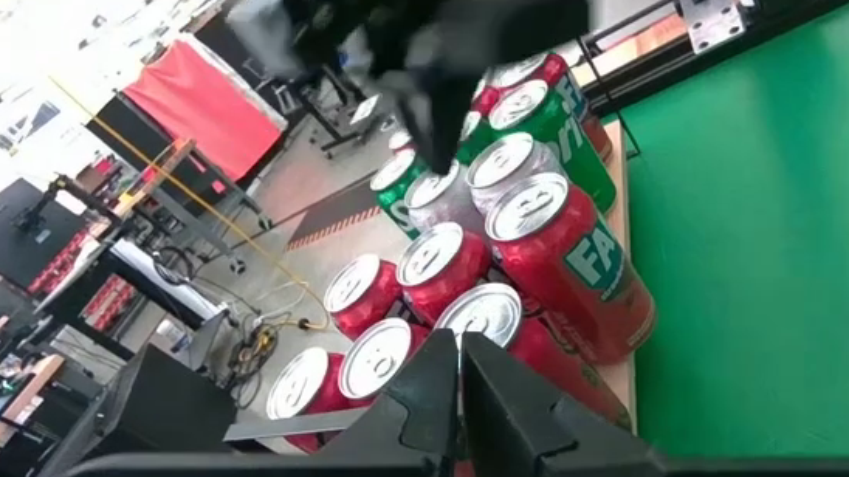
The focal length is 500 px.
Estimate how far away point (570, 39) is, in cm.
20.1
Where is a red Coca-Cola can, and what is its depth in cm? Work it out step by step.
Position in the image: (381, 350)
Opposite edges: (344, 393), (406, 322)
Apparent size = √((406 − 344)² + (393 − 322)²) = 94 px
Real size ≈ 5.4 cm
Depth = focal length × real size / apparent size = 500 × 5.4 / 94 = 28.7 cm
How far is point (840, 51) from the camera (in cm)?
44.5
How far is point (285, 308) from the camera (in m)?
3.05
